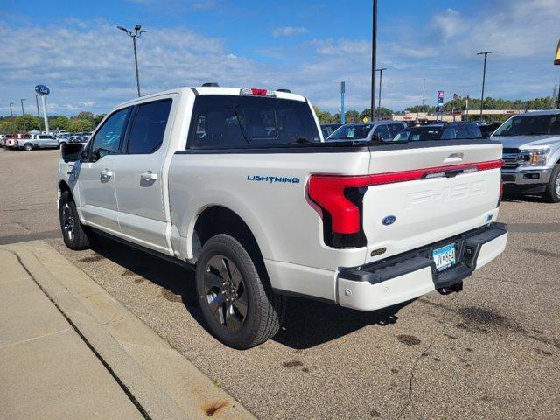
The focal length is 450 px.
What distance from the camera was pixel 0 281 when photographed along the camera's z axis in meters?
4.96

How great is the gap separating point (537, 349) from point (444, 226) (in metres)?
1.16

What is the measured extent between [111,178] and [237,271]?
2.22 metres

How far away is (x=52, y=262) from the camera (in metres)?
5.71

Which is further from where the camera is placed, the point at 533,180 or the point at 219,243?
the point at 533,180

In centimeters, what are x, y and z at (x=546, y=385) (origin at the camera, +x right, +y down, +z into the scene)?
(167, 110, 280)

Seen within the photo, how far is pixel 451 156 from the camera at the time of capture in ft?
10.0

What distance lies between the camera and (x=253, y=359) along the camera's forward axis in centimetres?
325

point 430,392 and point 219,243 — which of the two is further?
point 219,243

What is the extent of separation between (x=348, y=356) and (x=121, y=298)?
2.46 metres

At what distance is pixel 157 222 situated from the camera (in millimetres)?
4012

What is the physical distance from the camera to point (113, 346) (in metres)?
3.41

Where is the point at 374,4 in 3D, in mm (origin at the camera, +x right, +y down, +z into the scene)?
(4202, -9165, 20000)

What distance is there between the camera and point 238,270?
10.5 feet

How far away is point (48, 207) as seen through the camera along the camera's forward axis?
34.2ft

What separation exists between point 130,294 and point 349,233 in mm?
2965

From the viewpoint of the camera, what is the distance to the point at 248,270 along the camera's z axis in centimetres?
307

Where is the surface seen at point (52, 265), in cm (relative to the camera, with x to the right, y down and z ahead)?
(-285, 69, 559)

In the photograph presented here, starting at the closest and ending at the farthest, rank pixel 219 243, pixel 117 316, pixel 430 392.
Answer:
pixel 430 392 < pixel 219 243 < pixel 117 316

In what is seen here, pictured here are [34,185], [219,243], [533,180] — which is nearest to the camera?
[219,243]

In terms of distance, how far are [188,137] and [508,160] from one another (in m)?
7.52

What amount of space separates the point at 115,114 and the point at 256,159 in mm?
2803

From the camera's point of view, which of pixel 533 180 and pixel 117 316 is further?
pixel 533 180
